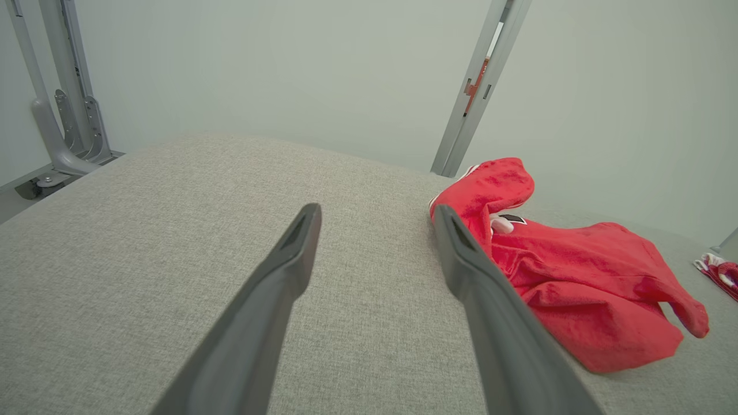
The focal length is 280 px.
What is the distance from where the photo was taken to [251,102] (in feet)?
2.42

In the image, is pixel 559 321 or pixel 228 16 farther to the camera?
pixel 228 16

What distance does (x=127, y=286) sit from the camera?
201 mm

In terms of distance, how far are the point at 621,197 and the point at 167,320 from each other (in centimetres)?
107.9

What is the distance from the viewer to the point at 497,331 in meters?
0.06

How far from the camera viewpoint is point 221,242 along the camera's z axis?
9.83 inches

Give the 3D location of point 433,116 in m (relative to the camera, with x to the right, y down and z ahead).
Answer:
(0.169, -0.213, 0.725)

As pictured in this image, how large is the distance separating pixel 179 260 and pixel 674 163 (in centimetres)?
113.8

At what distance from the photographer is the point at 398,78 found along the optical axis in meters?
0.69

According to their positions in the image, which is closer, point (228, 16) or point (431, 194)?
point (431, 194)

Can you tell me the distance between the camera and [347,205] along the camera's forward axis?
334 millimetres

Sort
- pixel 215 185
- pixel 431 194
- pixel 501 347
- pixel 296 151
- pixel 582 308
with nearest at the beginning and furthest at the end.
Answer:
pixel 501 347 < pixel 582 308 < pixel 215 185 < pixel 431 194 < pixel 296 151

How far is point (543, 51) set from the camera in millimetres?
632

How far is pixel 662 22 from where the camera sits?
578 millimetres

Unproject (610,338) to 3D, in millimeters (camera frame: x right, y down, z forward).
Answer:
(184, 107, 205)

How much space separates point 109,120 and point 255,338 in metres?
1.06

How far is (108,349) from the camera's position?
16.7cm

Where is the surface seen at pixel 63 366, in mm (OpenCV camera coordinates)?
(-182, 100, 154)

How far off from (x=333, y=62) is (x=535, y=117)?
0.53 m

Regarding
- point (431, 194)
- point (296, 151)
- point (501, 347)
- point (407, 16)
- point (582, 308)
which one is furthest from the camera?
point (407, 16)

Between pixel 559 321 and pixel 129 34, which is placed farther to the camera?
pixel 129 34

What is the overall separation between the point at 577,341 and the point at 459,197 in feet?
0.50

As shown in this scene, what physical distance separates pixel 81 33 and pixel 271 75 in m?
0.50
